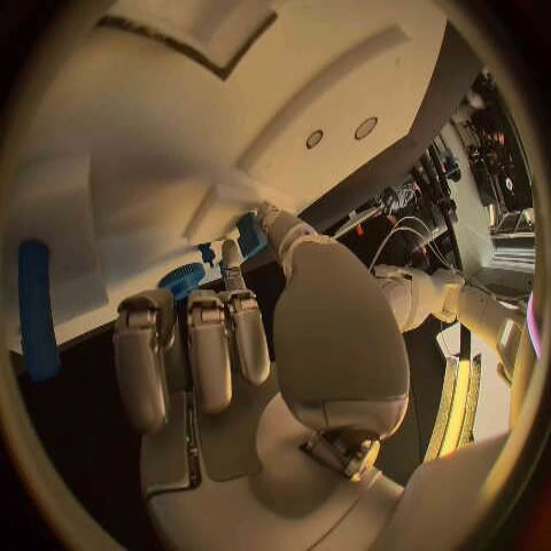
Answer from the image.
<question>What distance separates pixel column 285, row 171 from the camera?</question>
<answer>About 10.1 centimeters.</answer>
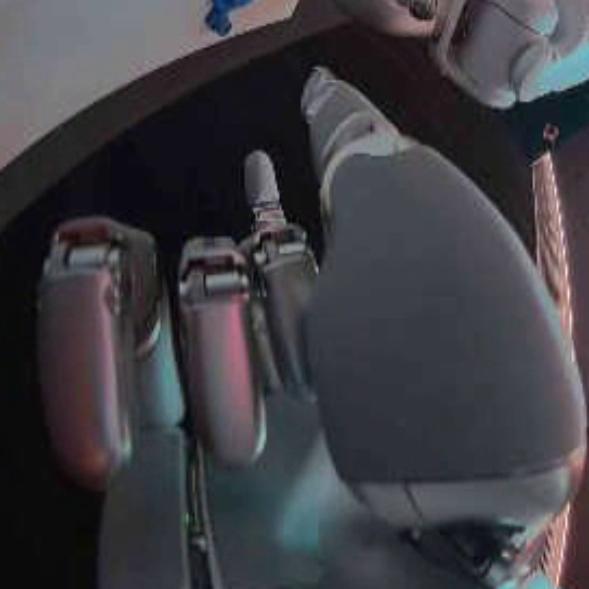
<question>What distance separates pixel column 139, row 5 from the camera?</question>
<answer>About 15.4 centimeters.</answer>
